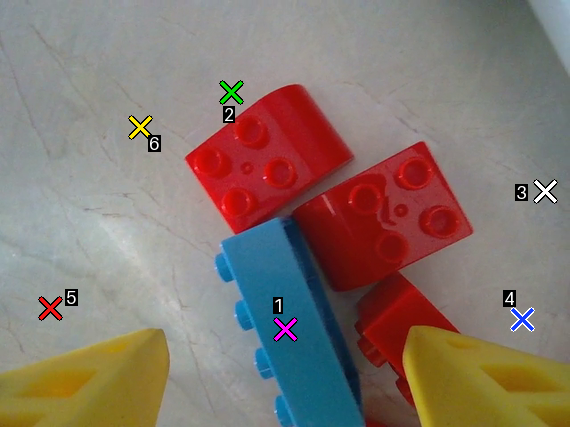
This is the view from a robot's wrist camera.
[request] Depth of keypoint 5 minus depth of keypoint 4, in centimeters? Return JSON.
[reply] {"estimate_cm": 2.8}
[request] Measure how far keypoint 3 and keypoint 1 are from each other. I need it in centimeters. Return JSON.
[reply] {"estimate_cm": 9.8}
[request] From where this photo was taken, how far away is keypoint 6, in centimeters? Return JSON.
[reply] {"estimate_cm": 13.8}
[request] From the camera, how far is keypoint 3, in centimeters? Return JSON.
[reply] {"estimate_cm": 11.6}
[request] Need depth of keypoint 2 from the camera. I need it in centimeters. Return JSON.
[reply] {"estimate_cm": 13.2}
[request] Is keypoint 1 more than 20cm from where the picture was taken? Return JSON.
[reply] {"estimate": false}
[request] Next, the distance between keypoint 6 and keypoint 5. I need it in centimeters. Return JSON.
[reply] {"estimate_cm": 8.5}
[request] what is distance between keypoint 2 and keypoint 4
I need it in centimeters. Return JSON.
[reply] {"estimate_cm": 13.1}
